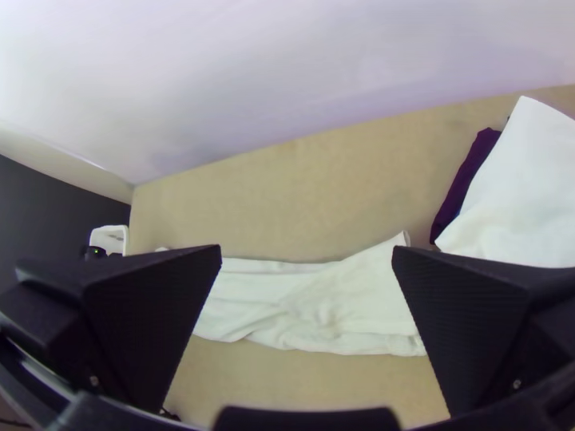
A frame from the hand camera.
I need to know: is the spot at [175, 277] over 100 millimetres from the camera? No
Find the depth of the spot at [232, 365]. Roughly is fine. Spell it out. Four hundred seventy-one millimetres
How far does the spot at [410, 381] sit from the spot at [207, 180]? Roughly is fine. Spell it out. Five hundred sixty-one millimetres
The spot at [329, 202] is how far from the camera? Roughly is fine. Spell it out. Four hundred thirty-eight millimetres
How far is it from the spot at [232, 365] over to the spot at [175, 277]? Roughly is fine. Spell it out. Four hundred eighty-six millimetres
